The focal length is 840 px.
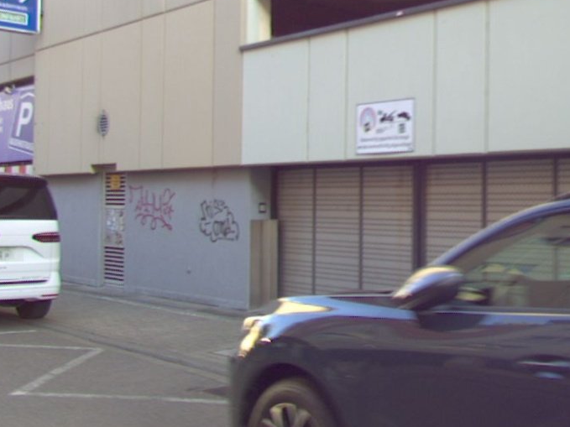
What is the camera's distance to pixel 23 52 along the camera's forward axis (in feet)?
61.2

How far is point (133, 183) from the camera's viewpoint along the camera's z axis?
48.5 feet

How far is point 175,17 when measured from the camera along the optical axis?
526 inches

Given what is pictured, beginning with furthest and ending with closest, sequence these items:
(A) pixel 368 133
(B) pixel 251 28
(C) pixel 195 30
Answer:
(C) pixel 195 30 > (B) pixel 251 28 > (A) pixel 368 133

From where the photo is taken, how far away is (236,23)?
1199 centimetres

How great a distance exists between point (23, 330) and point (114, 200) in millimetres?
4266

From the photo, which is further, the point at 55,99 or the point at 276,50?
the point at 55,99

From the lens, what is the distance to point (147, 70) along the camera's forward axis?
1416cm

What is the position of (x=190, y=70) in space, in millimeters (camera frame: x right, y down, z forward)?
(-1362, -2087, 13042)

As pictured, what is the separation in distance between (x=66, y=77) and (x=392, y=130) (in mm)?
8984

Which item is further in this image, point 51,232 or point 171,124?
point 171,124

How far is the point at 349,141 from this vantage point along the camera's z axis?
32.9 ft

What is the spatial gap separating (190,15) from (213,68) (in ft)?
3.58

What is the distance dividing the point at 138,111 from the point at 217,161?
2.62 meters

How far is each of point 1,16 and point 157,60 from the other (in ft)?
15.9

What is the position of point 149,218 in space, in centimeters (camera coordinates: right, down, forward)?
(-212, 6, 1434)

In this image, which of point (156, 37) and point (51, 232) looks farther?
point (156, 37)

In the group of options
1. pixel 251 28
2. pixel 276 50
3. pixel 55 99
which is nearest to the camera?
pixel 276 50

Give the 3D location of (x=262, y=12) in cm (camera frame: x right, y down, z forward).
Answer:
(-30, -279, 1217)

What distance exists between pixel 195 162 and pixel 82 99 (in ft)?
13.6

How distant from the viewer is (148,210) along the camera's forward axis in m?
14.4

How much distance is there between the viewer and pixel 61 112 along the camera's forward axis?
16.8m

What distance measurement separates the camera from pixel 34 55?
18.1 metres
